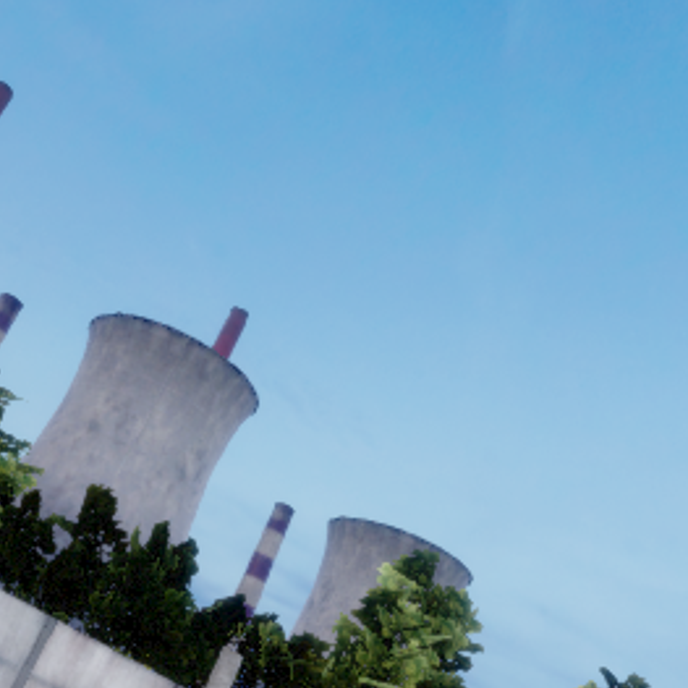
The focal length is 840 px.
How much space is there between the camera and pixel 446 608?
24371mm

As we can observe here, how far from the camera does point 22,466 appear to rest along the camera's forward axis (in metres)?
18.2

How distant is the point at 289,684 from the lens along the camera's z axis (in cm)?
1953

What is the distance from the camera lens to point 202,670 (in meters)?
18.9

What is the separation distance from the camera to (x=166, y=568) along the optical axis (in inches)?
748

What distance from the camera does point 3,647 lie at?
1213 cm

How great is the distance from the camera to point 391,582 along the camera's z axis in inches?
992

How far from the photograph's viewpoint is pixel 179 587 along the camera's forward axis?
741 inches
